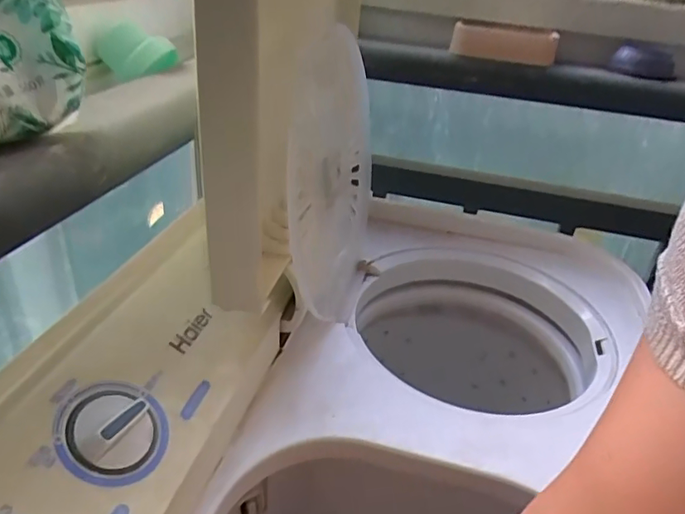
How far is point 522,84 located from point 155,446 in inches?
21.16

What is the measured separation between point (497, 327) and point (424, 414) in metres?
0.255

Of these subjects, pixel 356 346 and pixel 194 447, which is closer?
pixel 194 447

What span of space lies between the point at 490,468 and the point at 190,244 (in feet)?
0.931

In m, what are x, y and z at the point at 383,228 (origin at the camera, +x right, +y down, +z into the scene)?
(0.050, -0.035, 0.655)

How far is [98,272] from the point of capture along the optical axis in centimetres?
83.5

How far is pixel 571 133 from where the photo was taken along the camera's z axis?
2.573 ft

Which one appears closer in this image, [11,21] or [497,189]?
[11,21]

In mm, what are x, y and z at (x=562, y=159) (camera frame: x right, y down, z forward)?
(333, -147, 798)

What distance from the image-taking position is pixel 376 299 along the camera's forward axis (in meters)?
0.604

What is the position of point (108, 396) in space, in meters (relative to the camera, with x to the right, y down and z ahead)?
(-0.135, 0.080, 0.303)

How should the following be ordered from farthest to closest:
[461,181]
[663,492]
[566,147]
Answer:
[566,147], [461,181], [663,492]

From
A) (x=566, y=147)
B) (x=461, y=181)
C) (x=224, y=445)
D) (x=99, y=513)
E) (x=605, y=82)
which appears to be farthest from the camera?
(x=566, y=147)

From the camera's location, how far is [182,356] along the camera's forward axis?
0.356 metres

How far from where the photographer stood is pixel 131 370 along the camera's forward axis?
0.325m

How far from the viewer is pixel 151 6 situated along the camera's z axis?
48.5 cm

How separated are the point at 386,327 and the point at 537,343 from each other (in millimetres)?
178

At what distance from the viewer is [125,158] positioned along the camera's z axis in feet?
1.087

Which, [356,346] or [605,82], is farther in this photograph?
[605,82]

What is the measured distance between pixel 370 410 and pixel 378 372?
1.75 inches

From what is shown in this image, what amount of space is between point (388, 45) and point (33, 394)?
0.547 m

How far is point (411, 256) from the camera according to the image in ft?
2.034

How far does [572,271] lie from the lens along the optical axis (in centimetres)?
59.9
